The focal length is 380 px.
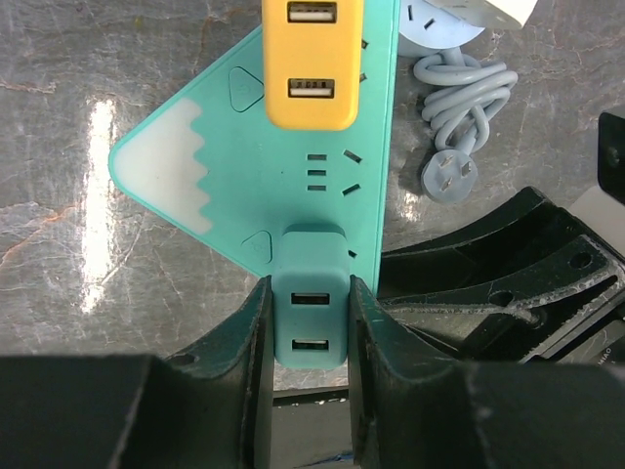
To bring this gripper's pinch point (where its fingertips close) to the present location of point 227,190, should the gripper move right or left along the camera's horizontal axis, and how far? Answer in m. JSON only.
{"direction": "left", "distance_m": 0.036}

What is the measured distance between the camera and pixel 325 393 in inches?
12.15

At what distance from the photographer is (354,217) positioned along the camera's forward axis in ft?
0.53

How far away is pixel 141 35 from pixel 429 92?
18.0cm

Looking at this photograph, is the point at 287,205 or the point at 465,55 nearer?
the point at 287,205

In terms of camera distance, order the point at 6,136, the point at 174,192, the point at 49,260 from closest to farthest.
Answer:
the point at 174,192 < the point at 6,136 < the point at 49,260

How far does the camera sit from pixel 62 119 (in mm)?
195

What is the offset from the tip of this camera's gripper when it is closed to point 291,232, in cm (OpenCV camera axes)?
(-0.9, -2.0, 0.3)

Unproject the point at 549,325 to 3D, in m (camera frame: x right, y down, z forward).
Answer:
(0.094, 0.036, 0.153)

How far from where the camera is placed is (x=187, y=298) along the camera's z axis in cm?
24.5

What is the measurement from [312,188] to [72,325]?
0.17m

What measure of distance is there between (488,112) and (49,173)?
26.5cm

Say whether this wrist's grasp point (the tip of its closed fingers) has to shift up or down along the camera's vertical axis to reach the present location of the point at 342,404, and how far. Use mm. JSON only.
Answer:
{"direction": "down", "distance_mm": 121}

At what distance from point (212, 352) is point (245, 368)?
0.036ft

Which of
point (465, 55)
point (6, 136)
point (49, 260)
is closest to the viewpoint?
point (6, 136)

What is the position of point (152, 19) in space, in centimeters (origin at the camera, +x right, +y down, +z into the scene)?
(-8.5, -11.2, 19.6)

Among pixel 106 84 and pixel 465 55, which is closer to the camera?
pixel 106 84

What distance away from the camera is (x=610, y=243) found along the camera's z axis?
168 millimetres

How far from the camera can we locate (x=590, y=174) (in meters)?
0.34

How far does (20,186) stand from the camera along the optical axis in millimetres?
197

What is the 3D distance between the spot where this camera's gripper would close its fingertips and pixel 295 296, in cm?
2.2

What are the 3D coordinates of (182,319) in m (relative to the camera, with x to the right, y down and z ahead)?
(-0.088, 0.054, 0.248)

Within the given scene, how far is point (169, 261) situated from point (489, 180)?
245 mm

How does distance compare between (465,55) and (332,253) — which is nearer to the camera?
(332,253)

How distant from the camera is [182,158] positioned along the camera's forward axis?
15.5 cm

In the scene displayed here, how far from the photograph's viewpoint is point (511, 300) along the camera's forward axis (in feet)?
0.51

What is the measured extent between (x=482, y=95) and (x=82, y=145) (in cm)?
22.4
